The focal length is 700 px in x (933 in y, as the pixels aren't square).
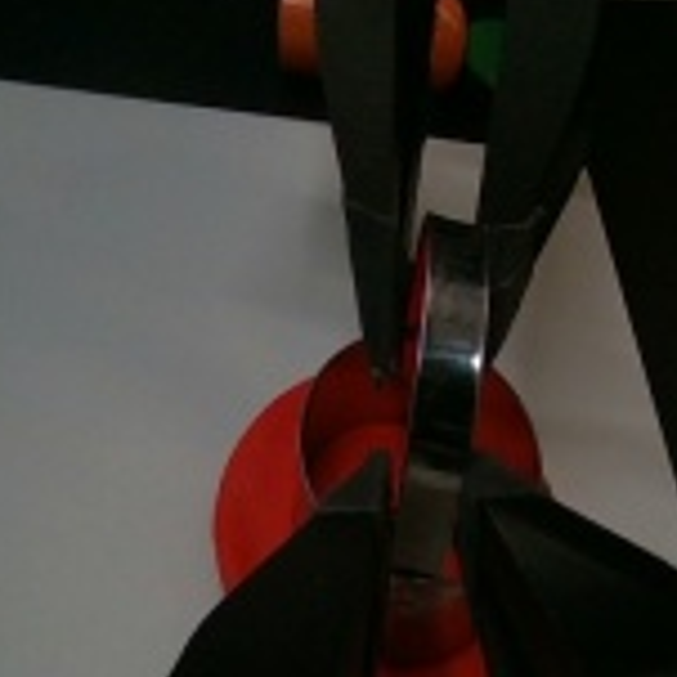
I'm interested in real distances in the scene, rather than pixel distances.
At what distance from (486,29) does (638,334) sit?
0.13 m

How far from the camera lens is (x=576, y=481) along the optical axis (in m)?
0.18

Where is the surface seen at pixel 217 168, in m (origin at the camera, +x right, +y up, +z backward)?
(-0.039, 0.042, -0.237)

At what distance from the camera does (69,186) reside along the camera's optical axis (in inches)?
8.92

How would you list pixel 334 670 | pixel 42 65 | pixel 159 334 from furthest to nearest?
pixel 42 65, pixel 159 334, pixel 334 670

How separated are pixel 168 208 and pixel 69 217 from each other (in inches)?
1.13

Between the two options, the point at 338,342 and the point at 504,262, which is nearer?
the point at 504,262

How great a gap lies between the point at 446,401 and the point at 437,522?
1.8 cm

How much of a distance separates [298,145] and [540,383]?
104 millimetres

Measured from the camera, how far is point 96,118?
244 mm

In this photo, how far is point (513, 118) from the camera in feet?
0.50

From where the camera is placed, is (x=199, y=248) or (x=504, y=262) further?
(x=199, y=248)

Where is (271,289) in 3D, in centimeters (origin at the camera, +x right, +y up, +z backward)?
(-2.0, 1.1, -21.1)

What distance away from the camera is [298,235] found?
224 mm

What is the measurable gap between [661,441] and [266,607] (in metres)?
0.14

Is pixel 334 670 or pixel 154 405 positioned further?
pixel 154 405

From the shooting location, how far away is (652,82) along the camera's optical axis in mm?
292

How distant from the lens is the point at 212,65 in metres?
0.27

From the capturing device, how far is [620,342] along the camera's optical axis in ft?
0.69

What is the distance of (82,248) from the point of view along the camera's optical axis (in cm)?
21.3

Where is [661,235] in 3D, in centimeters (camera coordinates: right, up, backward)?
(11.5, 2.8, -24.1)

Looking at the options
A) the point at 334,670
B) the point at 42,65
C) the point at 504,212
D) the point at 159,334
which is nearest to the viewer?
the point at 334,670

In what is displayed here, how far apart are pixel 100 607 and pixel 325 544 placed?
2.77 inches
